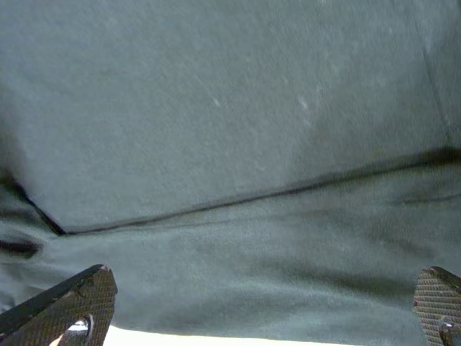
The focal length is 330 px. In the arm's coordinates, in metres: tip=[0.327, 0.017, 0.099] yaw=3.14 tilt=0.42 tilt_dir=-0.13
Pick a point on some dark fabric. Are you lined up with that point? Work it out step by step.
Dark fabric: pixel (220, 139)
Where the gripper would land: (342, 162)
Error right in the picture ≈ -0.083 m
Error up in the picture ≈ 0.003 m
Picture right, in the arm's axes = (cos(yaw), sin(yaw)) = (cos(3.14), sin(3.14)) = (-1.000, 0.002)
Picture up, in the arm's axes = (-sin(yaw), cos(yaw)) = (-0.002, -1.000)
Move = error right · picture right + error up · picture up = -0.083 · (-1.000, 0.002) + 0.003 · (-0.002, -1.000) = (0.083, -0.003) m
New position = tip + move = (0.327, 0.017) + (0.083, -0.003) = (0.410, 0.014) m
Length of the move = √(0.083² + (-0.003)²) = 0.083 m
Lined up (within 0.02 m)? 0.083 ≥ 0.02, so no
